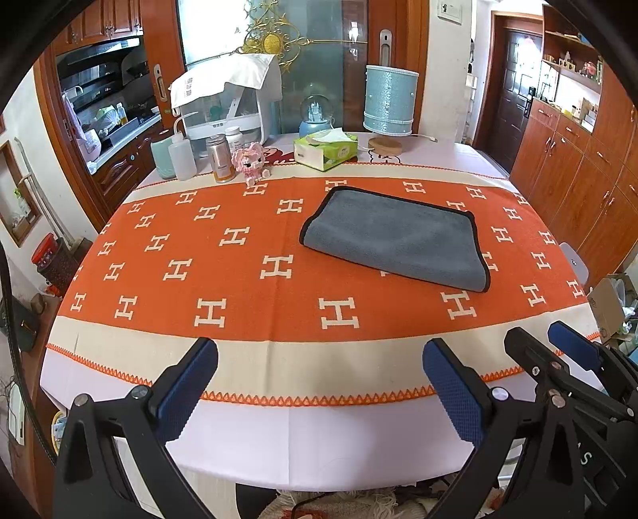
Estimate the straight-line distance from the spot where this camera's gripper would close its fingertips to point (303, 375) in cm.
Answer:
15.0

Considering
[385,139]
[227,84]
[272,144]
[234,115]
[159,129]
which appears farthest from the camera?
[159,129]

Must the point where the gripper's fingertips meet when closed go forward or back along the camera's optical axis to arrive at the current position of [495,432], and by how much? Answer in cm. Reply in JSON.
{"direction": "back", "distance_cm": 8.4}

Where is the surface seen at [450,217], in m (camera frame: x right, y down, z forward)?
(0.249, -0.099, 0.403)

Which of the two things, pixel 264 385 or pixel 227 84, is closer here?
pixel 264 385

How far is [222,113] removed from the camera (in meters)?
0.57

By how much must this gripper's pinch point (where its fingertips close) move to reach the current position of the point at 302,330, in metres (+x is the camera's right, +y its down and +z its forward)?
(-0.017, 0.037, 0.161)

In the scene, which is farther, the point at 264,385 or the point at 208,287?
the point at 208,287

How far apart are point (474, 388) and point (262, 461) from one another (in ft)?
0.76

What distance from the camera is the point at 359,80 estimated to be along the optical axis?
62.3cm

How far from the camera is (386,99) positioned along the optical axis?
0.47 m

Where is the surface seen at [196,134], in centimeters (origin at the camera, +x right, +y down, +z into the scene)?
(-35.0, -39.5, 57.1)

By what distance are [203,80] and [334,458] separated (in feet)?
2.64

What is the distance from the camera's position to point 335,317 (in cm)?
30.1

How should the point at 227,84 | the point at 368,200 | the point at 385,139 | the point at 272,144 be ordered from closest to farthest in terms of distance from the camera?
the point at 368,200 < the point at 227,84 < the point at 385,139 < the point at 272,144

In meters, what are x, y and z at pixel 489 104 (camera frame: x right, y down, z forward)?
(2.157, -2.076, 1.963)

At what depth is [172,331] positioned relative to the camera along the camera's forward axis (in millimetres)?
289

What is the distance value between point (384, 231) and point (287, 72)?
0.63 meters

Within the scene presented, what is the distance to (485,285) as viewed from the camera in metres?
0.29

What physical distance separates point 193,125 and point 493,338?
0.85 meters

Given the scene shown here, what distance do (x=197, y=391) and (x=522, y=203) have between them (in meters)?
0.74

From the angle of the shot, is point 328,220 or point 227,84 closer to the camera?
point 328,220

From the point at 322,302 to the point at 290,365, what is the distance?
0.09 meters

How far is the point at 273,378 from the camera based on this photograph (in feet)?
0.83

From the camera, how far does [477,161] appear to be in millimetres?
611

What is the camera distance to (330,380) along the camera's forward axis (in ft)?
0.82

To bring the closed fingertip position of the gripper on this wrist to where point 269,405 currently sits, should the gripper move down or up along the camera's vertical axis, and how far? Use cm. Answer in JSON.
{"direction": "down", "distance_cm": 11.1}
